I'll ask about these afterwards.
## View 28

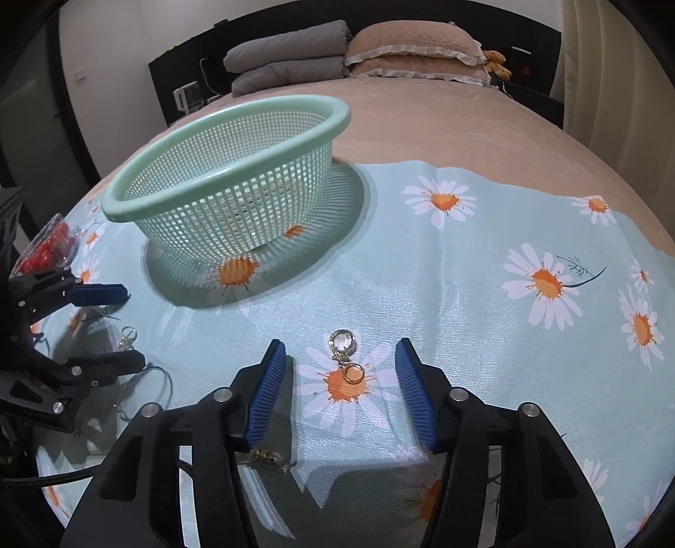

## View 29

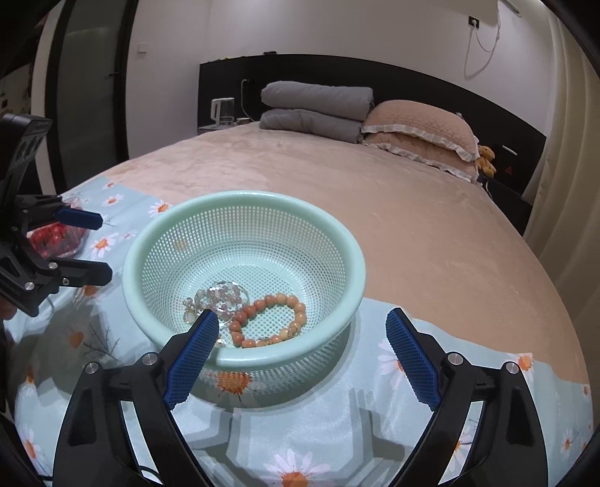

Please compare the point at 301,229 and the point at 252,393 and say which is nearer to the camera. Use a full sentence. In the depth comparison of the point at 301,229 and the point at 252,393, the closer one is the point at 252,393.
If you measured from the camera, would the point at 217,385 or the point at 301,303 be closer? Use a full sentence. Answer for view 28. Of the point at 217,385 and the point at 301,303, nearest the camera position is the point at 217,385.
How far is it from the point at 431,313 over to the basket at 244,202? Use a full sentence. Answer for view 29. The distance from the point at 431,313 to the basket at 244,202 is 260 mm.
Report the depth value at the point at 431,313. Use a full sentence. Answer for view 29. The camera sees the point at 431,313 at a depth of 237 mm.
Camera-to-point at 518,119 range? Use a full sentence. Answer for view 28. Measured from the camera, the point at 518,119 is 384 mm away.
